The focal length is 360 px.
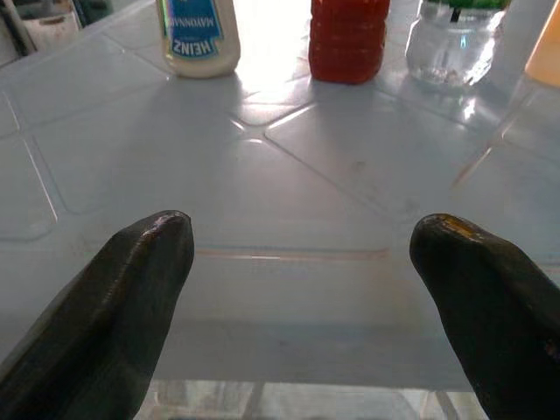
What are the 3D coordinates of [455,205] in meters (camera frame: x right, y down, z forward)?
(0.074, -0.002, 0.154)

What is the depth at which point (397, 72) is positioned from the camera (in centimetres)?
28.2

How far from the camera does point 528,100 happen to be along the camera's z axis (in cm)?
24.1

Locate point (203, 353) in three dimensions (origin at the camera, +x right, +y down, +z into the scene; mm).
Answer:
(-25, 45, 111)

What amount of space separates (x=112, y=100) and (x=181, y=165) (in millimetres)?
108

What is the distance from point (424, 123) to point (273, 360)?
168 millimetres

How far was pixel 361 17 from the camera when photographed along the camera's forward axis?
238mm

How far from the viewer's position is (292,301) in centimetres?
11.9

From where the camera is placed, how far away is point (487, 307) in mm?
69

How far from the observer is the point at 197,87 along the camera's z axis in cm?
26.2

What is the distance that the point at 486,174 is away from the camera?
171mm

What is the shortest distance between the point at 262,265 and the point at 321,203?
0.140 ft

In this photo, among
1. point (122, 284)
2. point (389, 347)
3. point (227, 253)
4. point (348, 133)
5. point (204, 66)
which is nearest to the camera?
point (122, 284)

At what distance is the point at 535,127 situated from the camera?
210mm

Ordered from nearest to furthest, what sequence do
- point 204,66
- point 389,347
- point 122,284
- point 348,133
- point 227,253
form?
point 122,284, point 389,347, point 227,253, point 348,133, point 204,66

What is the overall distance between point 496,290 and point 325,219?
85 millimetres

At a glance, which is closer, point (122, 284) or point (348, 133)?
point (122, 284)

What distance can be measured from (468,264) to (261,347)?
0.066m

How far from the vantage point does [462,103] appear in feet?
0.778

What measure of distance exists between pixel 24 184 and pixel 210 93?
0.432 feet

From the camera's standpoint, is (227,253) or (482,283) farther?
(227,253)

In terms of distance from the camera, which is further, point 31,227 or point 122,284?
point 31,227

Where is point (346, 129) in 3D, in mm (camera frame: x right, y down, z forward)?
(37, -48, 210)
